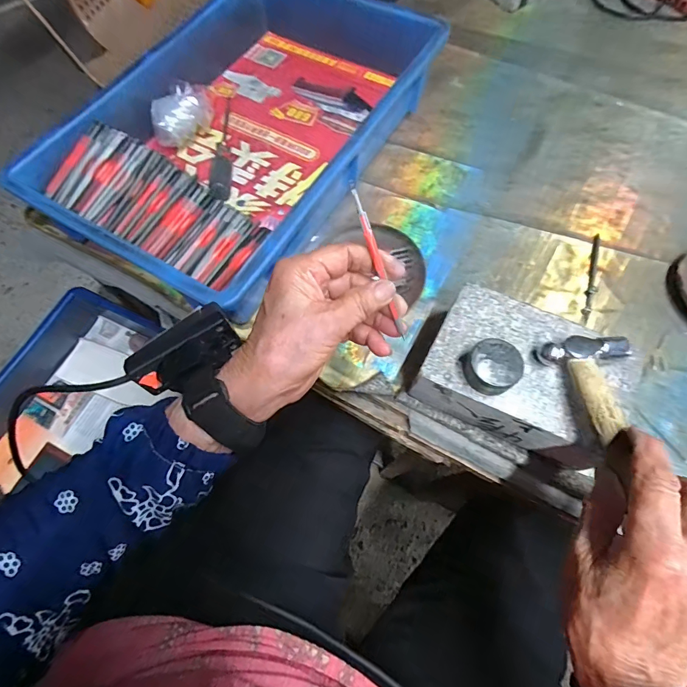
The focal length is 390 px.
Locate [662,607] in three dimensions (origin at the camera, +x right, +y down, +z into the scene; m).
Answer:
(0.151, 0.125, 0.190)

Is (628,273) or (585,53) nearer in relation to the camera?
(628,273)

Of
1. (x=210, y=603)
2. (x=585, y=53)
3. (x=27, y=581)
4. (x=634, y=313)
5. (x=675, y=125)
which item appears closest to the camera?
(x=27, y=581)

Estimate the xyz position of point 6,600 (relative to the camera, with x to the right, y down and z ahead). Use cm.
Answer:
(-17.7, 13.5, 20.3)

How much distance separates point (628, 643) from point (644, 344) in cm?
27.2

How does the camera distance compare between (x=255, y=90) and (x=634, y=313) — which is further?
(x=255, y=90)

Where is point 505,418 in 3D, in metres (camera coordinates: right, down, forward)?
(0.122, 0.057, 0.299)

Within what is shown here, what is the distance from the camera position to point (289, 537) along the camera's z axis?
36.7 cm

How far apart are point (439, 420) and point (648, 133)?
1.450ft

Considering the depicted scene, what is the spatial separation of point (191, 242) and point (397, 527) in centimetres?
68.7

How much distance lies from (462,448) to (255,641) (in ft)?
0.71

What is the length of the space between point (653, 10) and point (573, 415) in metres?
0.66

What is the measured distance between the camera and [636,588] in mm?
194

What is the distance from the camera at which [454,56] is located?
53.4 centimetres

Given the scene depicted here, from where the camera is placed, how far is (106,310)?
2.103 ft

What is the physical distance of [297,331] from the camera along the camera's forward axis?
22.5 cm

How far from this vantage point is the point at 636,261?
400 millimetres

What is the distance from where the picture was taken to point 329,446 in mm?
396

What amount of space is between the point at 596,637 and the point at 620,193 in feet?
1.41

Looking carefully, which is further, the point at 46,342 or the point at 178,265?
the point at 46,342

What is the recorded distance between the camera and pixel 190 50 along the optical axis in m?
0.48

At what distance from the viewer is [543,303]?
39.1cm

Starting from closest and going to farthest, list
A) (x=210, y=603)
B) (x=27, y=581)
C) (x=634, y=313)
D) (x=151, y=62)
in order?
(x=27, y=581) → (x=210, y=603) → (x=634, y=313) → (x=151, y=62)
